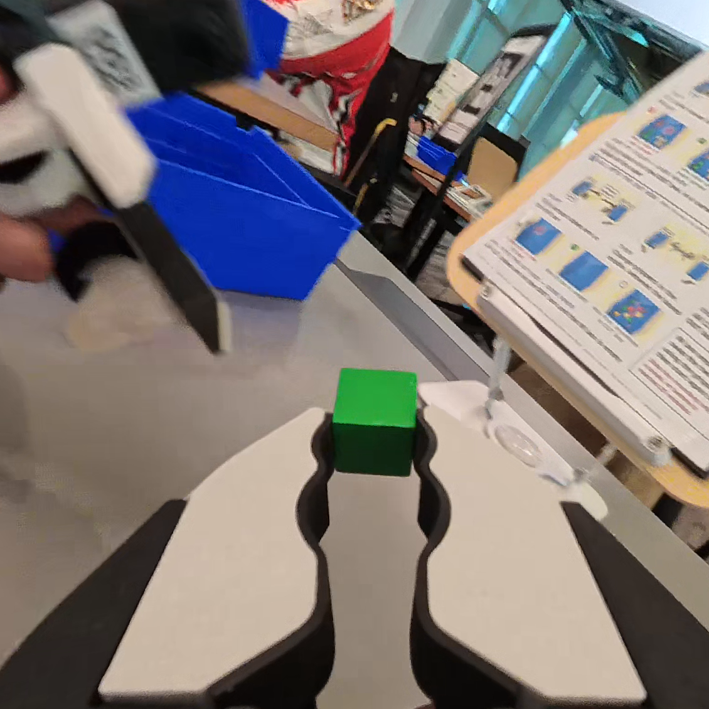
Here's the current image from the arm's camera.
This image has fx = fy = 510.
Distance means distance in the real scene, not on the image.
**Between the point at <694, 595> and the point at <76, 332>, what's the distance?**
around 612 millimeters

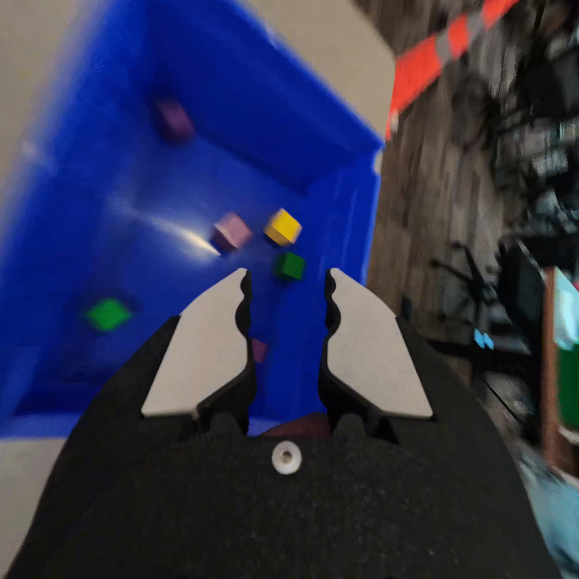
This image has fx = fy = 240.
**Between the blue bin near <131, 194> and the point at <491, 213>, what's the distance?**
around 3139 millimeters

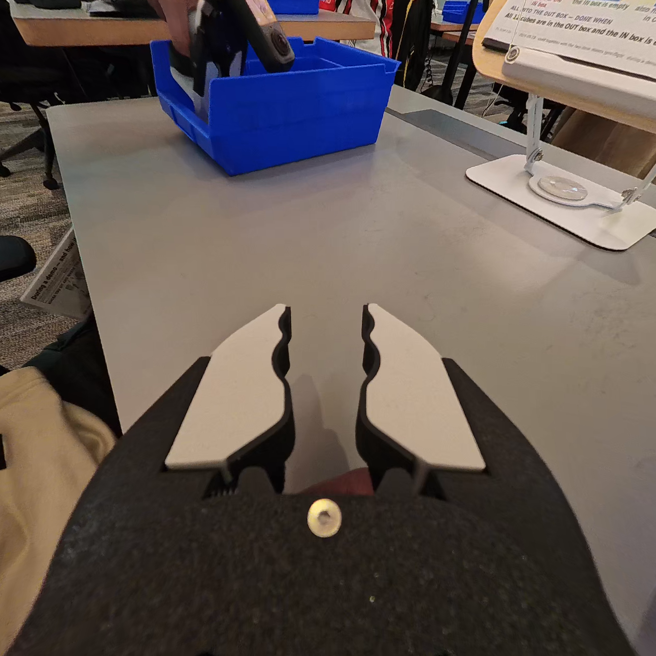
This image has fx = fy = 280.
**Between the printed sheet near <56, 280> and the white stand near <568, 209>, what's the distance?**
around 877 millimeters

